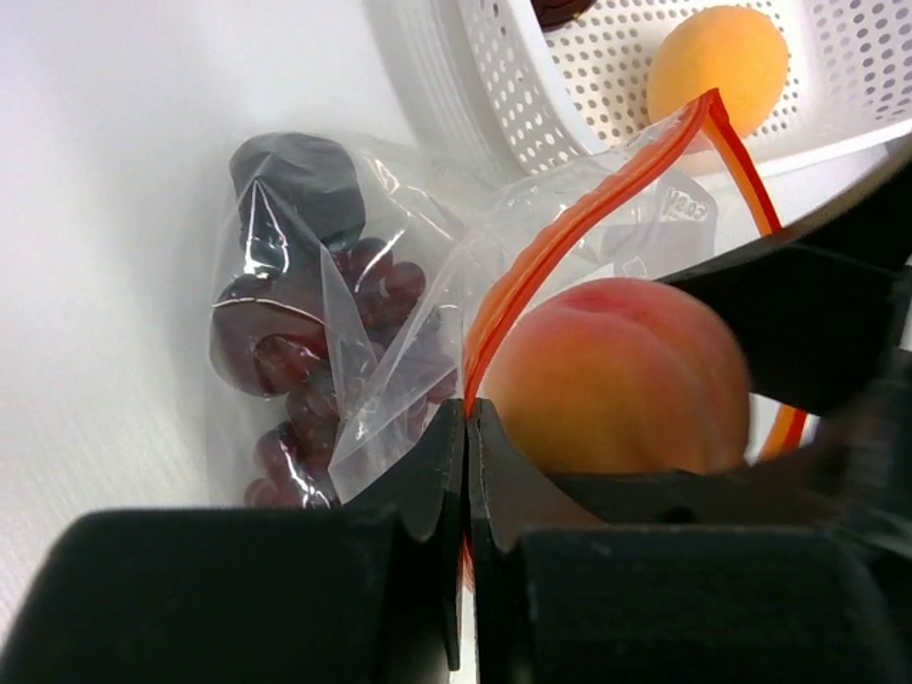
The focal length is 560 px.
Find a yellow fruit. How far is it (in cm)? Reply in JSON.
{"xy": [727, 49], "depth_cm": 31.6}
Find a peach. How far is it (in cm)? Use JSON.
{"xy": [619, 378], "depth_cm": 13.3}
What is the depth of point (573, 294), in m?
0.16
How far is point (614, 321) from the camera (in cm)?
14.3
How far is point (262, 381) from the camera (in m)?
0.25
